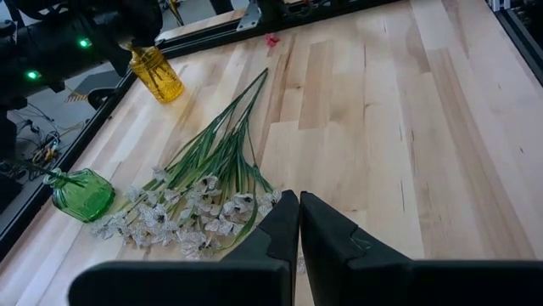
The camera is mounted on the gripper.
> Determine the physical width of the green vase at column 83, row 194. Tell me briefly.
I'd put it at 77 mm.
